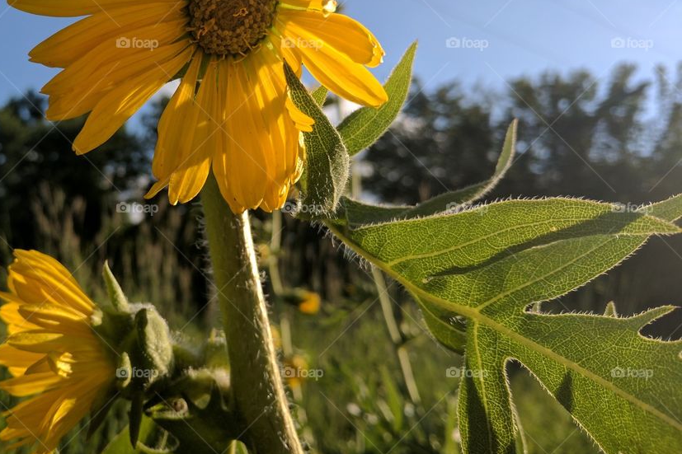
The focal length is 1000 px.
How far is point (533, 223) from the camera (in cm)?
21.4
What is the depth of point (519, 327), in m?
0.216
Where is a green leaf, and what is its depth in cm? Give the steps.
Pixel: (436, 202)
Edge pixels: (349, 223), (510, 164)
Apparent span = sqrt((510 - 349)^2 + (223 - 164)^2) = 171 px
Physical span ≈ 4.0 cm
Depth = focal length * physical span / apparent span = 1000 * 4.0 / 171 = 23.4 cm
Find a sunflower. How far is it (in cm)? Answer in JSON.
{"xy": [199, 29], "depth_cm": 24.3}
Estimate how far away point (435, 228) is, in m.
0.218
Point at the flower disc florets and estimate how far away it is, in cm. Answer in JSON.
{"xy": [231, 10], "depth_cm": 23.9}
